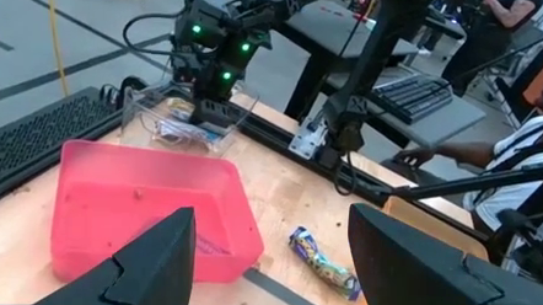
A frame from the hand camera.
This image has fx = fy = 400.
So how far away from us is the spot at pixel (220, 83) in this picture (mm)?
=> 676 mm
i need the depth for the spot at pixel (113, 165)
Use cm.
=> 56 cm
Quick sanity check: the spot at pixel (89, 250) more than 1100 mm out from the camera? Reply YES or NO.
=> NO
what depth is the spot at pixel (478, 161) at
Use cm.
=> 172 cm
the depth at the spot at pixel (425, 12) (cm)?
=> 68 cm
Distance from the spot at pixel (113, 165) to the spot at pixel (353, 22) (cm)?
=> 123 cm
